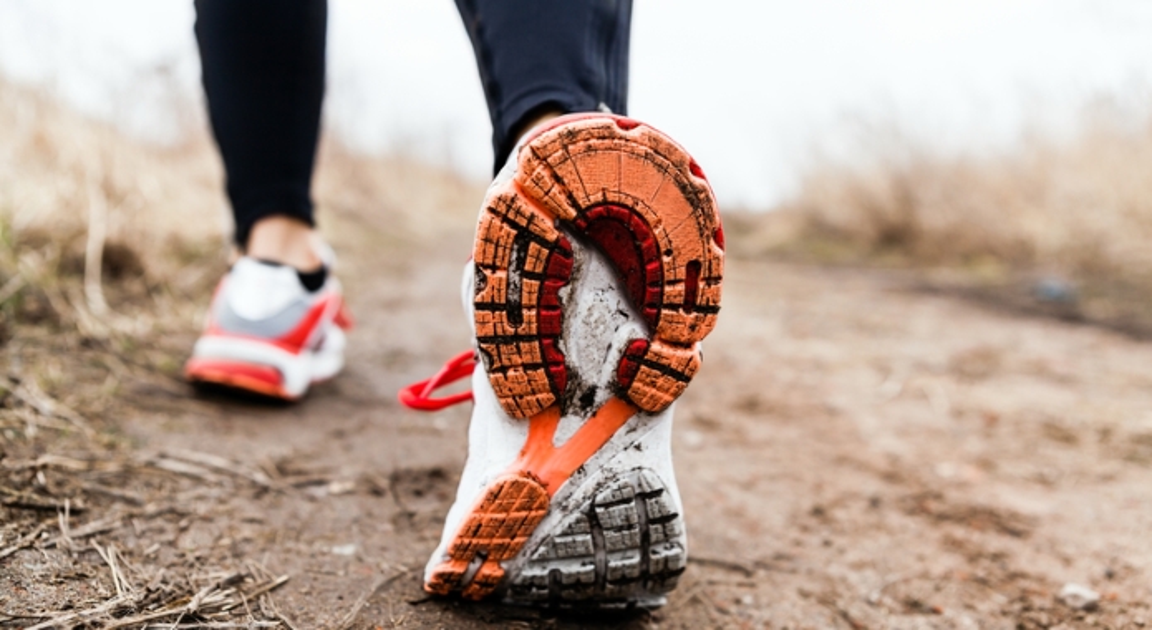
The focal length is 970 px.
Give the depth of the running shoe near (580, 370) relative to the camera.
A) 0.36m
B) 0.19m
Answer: A
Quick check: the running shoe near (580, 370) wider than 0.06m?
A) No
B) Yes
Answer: B
